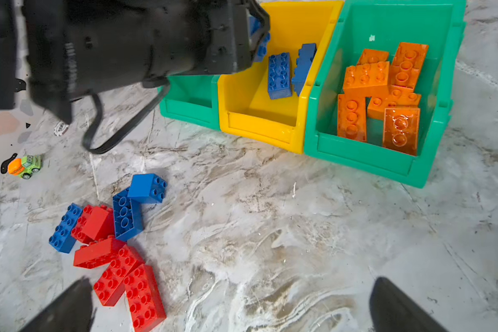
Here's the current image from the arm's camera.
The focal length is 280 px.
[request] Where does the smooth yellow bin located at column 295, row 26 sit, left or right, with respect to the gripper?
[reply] Easy: right.
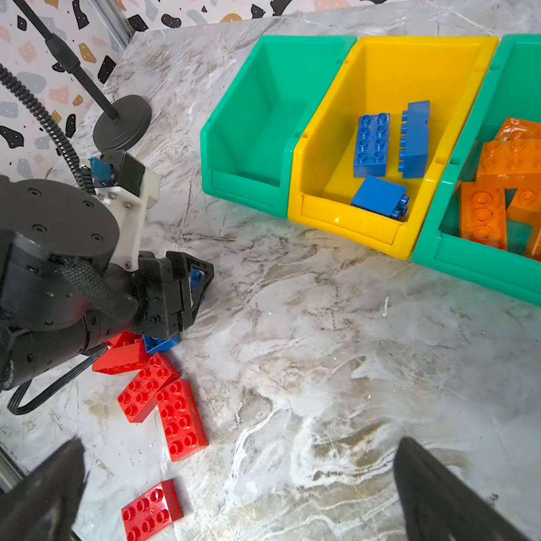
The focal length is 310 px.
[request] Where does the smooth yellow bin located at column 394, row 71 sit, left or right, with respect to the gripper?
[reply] Easy: right.
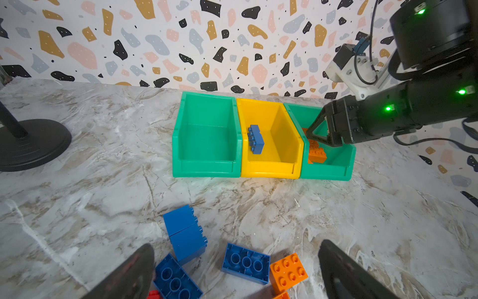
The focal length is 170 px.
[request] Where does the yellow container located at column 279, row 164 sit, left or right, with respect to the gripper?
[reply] Easy: right.
